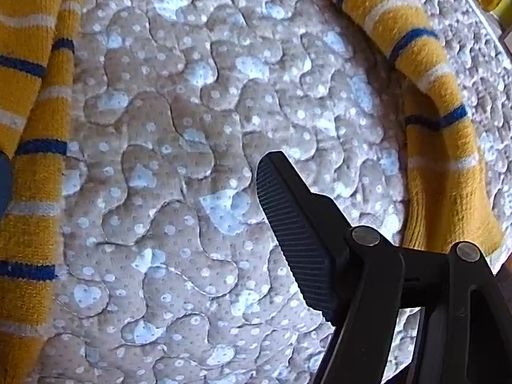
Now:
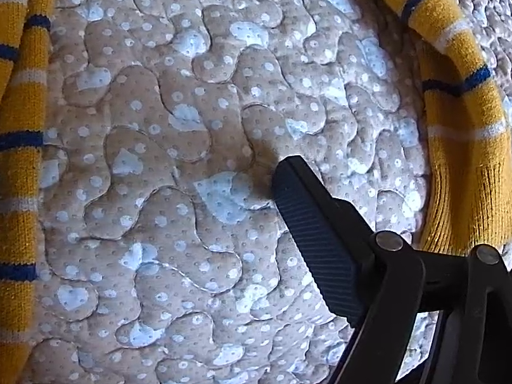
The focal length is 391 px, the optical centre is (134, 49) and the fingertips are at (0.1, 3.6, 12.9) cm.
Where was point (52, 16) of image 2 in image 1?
[76, 40]
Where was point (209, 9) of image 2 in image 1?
[217, 43]
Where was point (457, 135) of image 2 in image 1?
[434, 166]
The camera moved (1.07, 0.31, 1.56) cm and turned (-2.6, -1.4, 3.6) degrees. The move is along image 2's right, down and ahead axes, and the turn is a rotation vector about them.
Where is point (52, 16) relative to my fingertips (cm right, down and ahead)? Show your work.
Same point in image 1: (76, 40)
Lens distortion: small
With the camera's turn undone = (76, 40) rotated by (2.6, 1.4, -3.6) degrees = (85, 26)
Shift in x = 85 - 52 = 33 px
Pixels from centre = 85 - 134 = -49 px
Depth = (focal length * move right - pixels from centre * move ahead) / shift = (391 * 1.07 - (-49) * 1.56) / 33 = (418.37 - (-76.44)) / 33 = 494.81 / 33 = 15.0 cm
Right of the camera = (x - centre x) * depth / focal length = (52 - 134) * 15.0 / 391 = -3.1 cm
Down from the camera = (y - centre y) * depth / focal length = (16 - 49) * 15.0 / 391 = -1.3 cm
Offset = (right, down, depth) - fingertips = (-3.1, -1.3, 15.0) - (0.1, 3.6, 12.9) = (-3.2, -4.9, 2.1) cm
If I closed now, would that point be between the fingertips? no
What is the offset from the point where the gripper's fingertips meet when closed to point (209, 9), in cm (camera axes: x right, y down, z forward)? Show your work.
Same point in image 1: (217, 43)
Lens distortion: small
With the camera's turn undone = (217, 43) rotated by (2.6, 1.4, -3.6) degrees = (226, 20)
Shift in x = 226 - 209 = 17 px
Pixels from centre = 226 - 134 = 92 px
Depth = (focal length * move right - pixels from centre * move ahead) / shift = (391 * 1.07 - 92 * 1.56) / 17 = (418.37 - 143.52) / 17 = 274.85 / 17 = 16.2 cm
Right of the camera = (x - centre x) * depth / focal length = (209 - 134) * 16.2 / 391 = 3.1 cm
Down from the camera = (y - centre y) * depth / focal length = (9 - 49) * 16.2 / 391 = -1.7 cm
Offset = (right, down, depth) - fingertips = (3.1, -1.7, 16.2) - (0.1, 3.6, 12.9) = (3.0, -5.3, 3.3) cm
If I closed now, would that point be between the fingertips? no
